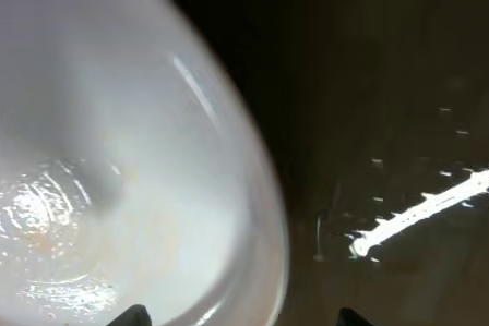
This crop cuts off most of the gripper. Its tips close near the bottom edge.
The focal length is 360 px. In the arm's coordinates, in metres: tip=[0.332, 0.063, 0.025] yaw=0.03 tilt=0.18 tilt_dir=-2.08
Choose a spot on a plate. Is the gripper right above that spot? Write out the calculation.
Plate: at (58, 196)
Going straight down, the gripper lands at: (247, 255)
Error right in the picture ≈ -0.063 m
Error up in the picture ≈ 0.017 m
Picture right, in the arm's axes = (cos(yaw), sin(yaw)) = (cos(0.03), sin(0.03)) = (1.000, 0.030)
Picture up, in the arm's axes = (-sin(yaw), cos(yaw)) = (-0.030, 1.000)
Move = error right · picture right + error up · picture up = -0.063 · (1.000, 0.030) + 0.017 · (-0.030, 1.000) = (-0.064, 0.015) m
Target = tip + move = (0.332, 0.063) + (-0.064, 0.015) = (0.268, 0.078) m
Distance to move = √((-0.064)² + 0.015²) = 0.066 m
Lined up (within 0.02 m)? 0.066 ≥ 0.02, so no
